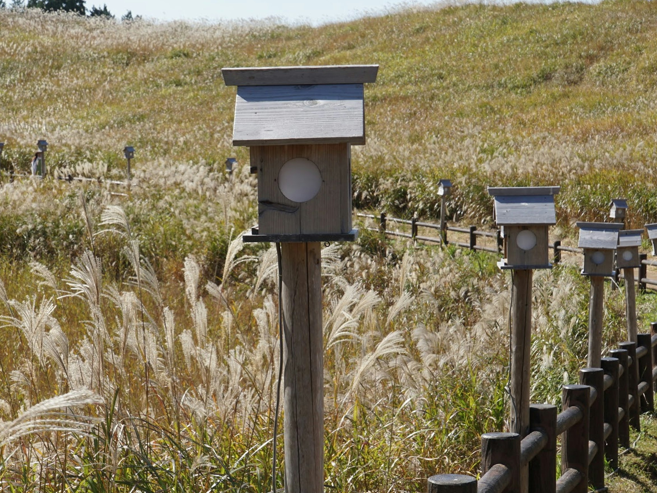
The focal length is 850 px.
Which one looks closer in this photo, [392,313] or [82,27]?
[392,313]

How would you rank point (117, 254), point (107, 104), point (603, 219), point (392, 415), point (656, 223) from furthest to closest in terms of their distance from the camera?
1. point (107, 104)
2. point (603, 219)
3. point (117, 254)
4. point (656, 223)
5. point (392, 415)

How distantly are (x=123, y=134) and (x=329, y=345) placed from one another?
1200 inches

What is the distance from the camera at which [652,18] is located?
44.0 metres

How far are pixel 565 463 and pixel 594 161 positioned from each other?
55.1 feet

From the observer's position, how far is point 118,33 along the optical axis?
60.3m

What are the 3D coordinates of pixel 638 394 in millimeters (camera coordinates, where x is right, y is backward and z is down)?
(2661, -7412, 1275)

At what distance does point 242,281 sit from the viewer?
445 inches

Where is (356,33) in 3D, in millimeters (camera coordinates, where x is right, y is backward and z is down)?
(1628, -51025, -12747)

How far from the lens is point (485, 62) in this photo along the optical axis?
41.7 m

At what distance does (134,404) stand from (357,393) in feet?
4.09

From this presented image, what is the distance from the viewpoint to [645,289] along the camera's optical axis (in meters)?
14.2

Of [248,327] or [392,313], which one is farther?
[248,327]

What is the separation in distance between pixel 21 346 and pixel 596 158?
17.7 meters

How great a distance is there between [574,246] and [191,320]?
10.3 m

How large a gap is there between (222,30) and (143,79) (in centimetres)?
1451

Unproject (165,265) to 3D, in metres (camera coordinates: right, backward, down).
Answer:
(-2.21, -11.38, 0.26)

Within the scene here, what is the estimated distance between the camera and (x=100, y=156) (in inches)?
1006

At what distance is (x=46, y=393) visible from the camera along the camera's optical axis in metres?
4.56

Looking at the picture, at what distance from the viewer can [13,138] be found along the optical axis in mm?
30106

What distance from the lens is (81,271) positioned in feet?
11.6

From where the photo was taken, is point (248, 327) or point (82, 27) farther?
point (82, 27)

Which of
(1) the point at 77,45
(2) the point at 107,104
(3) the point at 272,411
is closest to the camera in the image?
(3) the point at 272,411
